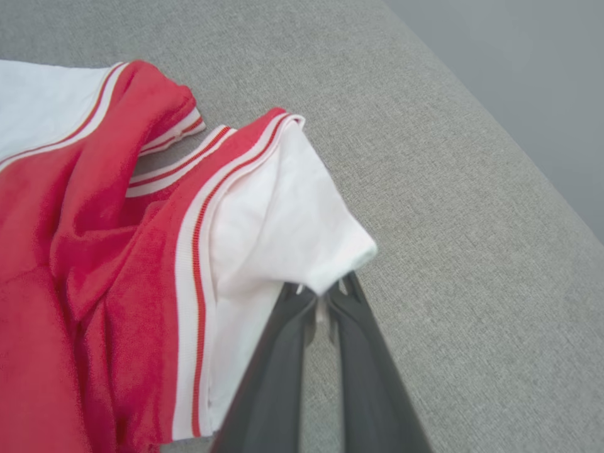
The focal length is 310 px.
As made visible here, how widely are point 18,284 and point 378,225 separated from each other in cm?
18.8

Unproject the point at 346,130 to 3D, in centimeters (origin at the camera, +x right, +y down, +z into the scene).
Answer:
(3.2, -6.9, 22.2)

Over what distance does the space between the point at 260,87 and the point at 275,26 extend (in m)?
0.066

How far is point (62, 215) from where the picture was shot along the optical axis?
14.5cm

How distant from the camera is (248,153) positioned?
0.137 meters

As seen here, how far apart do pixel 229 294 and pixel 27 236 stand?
0.327 ft

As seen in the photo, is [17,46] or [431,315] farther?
[17,46]

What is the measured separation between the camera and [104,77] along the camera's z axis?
211 millimetres

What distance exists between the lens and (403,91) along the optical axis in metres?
0.245

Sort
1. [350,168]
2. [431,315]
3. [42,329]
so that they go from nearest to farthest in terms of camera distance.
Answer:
[42,329] < [431,315] < [350,168]

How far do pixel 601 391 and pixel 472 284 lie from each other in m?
0.110

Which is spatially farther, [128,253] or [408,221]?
[408,221]

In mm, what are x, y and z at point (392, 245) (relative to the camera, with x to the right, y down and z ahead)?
(59, 12, 198)

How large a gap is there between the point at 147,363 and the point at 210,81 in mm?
187

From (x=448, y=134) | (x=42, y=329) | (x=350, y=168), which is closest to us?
(x=42, y=329)

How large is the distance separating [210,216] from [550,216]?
25.2cm

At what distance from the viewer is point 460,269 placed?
0.654 ft

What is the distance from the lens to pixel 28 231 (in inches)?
5.61

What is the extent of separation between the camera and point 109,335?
0.140 meters

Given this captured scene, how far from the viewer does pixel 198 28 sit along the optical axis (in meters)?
0.239

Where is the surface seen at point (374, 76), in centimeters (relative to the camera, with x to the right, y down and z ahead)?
(5.9, -12.1, 24.6)

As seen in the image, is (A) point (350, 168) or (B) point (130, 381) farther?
(A) point (350, 168)

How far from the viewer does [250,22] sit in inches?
9.71
